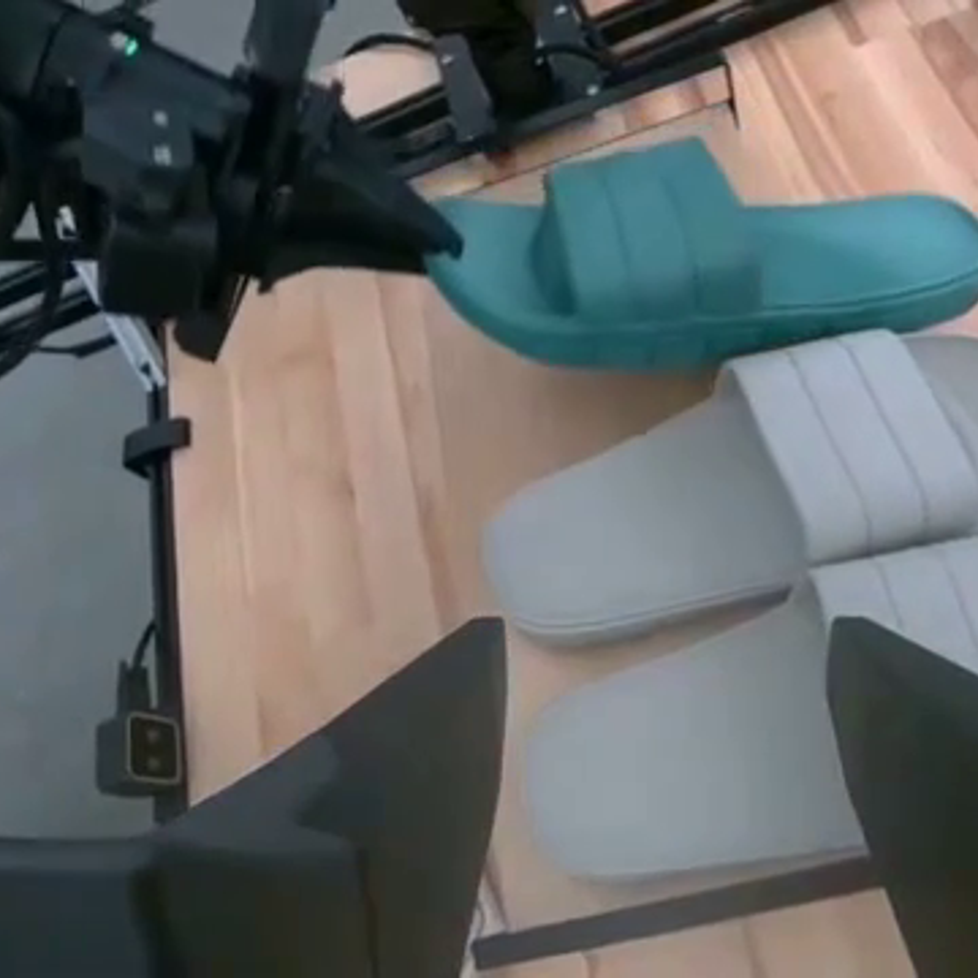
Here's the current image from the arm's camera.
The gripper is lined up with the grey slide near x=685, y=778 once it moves 0.02 m right and 0.16 m down.
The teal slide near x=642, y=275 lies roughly 0.28 m from the fingertips.
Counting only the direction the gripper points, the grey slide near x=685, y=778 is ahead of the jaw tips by 0.18 m.
